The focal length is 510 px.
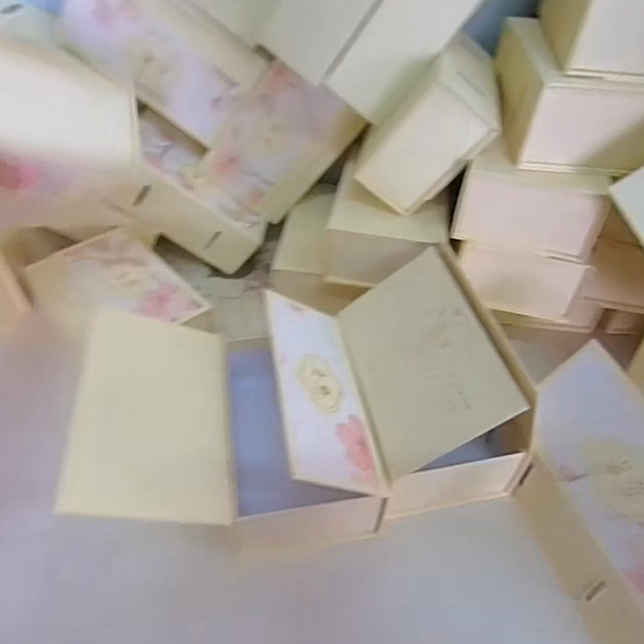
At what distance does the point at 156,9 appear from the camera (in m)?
0.423

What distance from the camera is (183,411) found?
352 millimetres

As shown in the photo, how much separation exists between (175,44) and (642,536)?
1.642 feet

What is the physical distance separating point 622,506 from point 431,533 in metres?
0.134

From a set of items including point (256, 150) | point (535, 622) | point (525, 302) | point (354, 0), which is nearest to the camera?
point (535, 622)

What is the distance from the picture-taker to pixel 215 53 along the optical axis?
17.47 inches

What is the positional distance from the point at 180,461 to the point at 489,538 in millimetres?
227

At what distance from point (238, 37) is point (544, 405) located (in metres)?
0.379

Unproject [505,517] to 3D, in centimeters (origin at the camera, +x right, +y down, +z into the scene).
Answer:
(13.6, 14.6, 37.6)

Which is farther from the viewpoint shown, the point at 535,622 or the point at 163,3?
the point at 163,3

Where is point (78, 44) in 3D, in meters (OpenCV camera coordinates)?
(-0.215, -0.246, 0.448)

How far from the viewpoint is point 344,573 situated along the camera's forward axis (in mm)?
346

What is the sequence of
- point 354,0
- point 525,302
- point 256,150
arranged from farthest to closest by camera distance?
1. point 256,150
2. point 525,302
3. point 354,0

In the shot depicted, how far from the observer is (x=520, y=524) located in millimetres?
373

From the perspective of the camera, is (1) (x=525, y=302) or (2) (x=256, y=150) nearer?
(1) (x=525, y=302)

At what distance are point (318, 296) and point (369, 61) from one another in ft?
0.683

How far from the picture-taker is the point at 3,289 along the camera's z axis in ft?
1.581

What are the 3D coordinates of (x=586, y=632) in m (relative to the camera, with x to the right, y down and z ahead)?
(0.170, 0.200, 0.326)

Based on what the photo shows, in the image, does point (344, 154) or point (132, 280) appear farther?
point (344, 154)

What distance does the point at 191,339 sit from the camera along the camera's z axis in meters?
0.397

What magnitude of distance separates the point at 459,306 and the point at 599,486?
14.3cm

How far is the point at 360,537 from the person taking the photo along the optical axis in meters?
0.357

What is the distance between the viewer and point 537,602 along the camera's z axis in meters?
0.340
